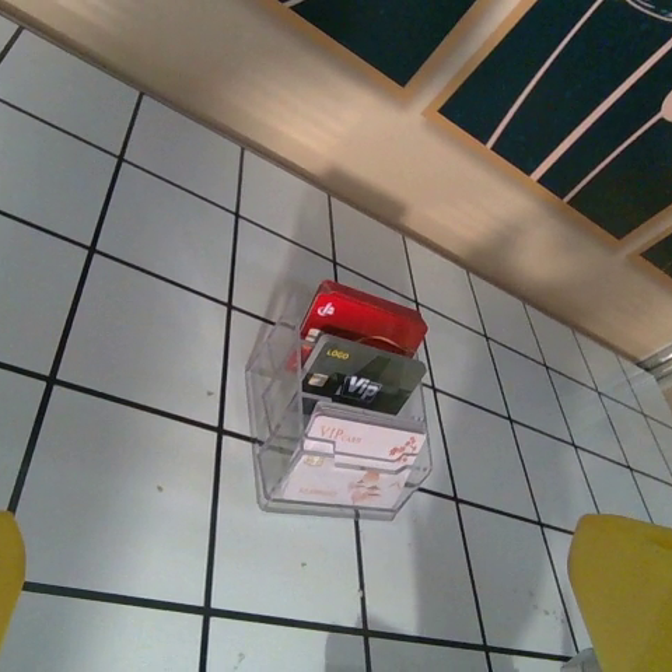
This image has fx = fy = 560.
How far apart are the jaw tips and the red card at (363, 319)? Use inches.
10.3 inches

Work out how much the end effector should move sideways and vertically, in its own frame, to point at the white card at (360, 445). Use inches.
1.6 inches to the right; 5.1 inches down

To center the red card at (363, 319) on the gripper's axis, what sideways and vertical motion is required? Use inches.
1.8 inches to the right; 2.8 inches down

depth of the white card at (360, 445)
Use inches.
12.9 inches

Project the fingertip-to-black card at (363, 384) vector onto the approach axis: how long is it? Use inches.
9.2 inches

